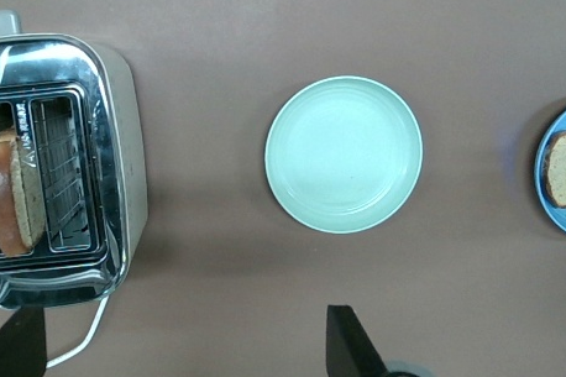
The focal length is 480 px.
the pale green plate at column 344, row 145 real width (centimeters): 19.7
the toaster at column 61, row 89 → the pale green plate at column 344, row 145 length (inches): 14.2
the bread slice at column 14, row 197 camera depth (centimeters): 38.9
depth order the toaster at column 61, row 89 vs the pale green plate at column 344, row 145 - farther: pale green plate
